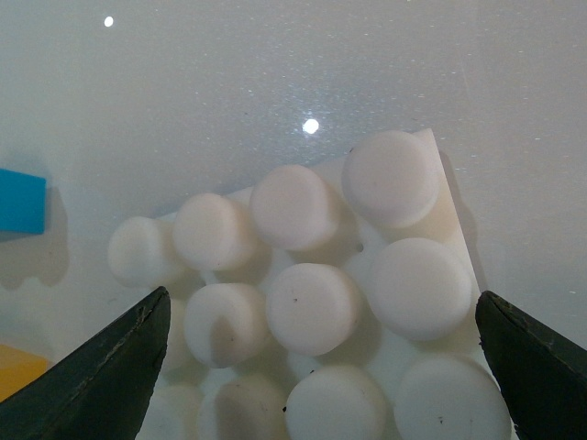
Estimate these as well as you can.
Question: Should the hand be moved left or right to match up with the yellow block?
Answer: For the yellow block, it's left.

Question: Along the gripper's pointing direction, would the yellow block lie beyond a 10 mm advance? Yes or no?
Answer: Yes.

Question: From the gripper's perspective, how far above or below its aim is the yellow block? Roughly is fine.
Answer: 70 mm down relative to the gripper axis.

